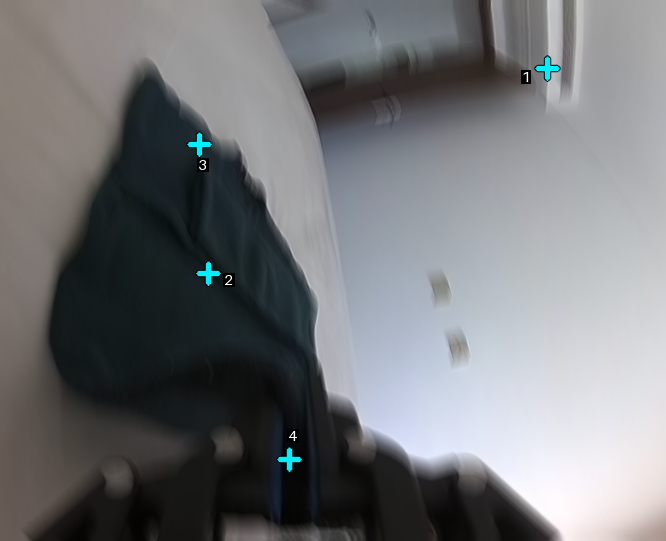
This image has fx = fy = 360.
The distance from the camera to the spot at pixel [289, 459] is 8.9 cm.
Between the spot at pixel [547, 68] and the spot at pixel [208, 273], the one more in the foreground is the spot at pixel [208, 273].
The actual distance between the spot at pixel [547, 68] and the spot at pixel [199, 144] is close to 289.8 cm.
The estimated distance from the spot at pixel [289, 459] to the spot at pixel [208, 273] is 29.2 cm.
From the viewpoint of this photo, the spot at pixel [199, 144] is 38.5 cm away.
